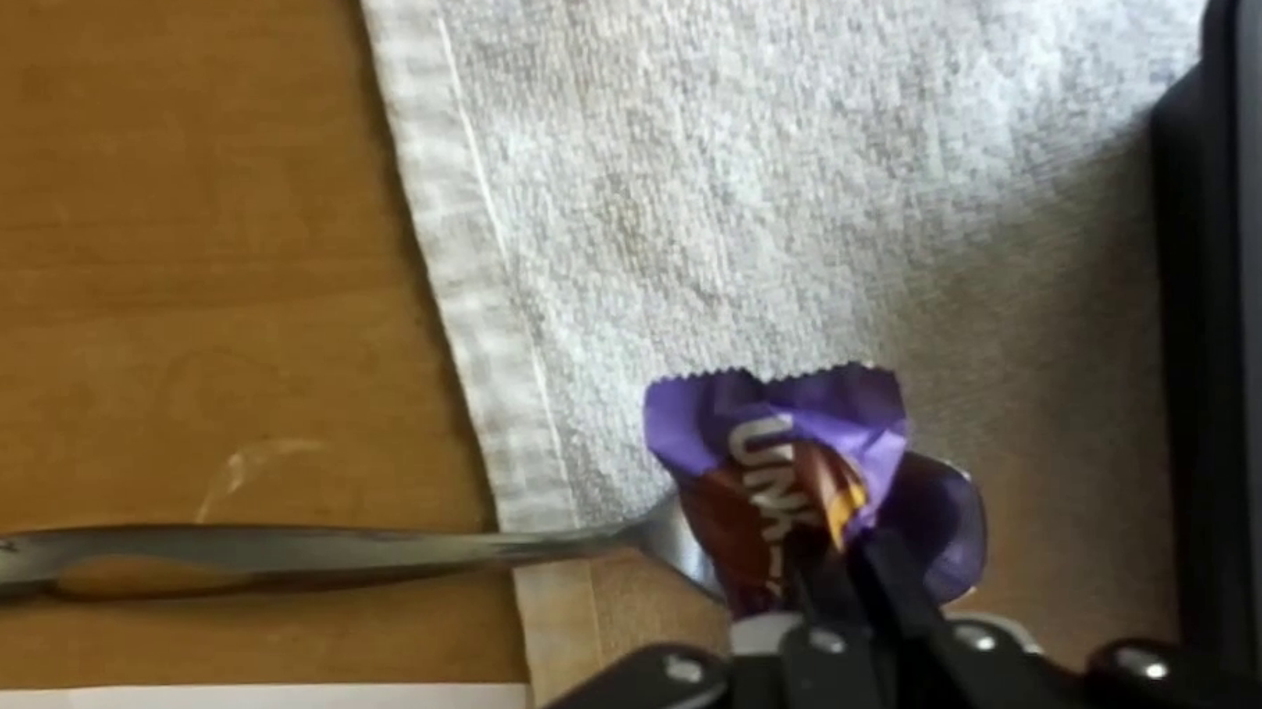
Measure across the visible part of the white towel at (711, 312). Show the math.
True size: about 14.6 cm
Edges: (441, 312), (1157, 312)
Size in pixels = 1157 - 441 = 716 px
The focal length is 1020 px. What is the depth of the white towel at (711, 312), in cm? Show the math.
Depth = focal length * true size / size in pixels = 1020 * 14.6 / 716 = 20.8 cm
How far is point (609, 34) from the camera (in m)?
0.20
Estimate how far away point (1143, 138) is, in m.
0.20
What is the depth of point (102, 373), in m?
0.21
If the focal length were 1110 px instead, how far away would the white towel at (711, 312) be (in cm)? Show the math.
Depth = focal length * true size / size in pixels = 1110 * 14.6 / 716 = 22.6 cm
